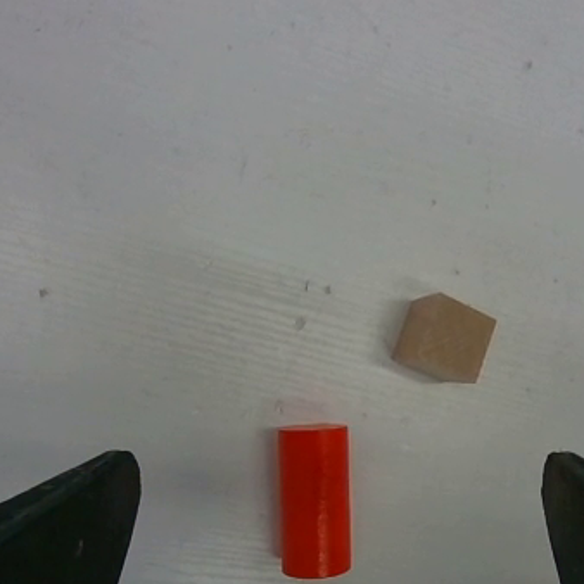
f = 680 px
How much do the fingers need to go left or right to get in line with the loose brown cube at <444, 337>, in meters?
right: 0.035 meters

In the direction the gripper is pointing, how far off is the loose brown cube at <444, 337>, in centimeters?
around 8.9 centimeters

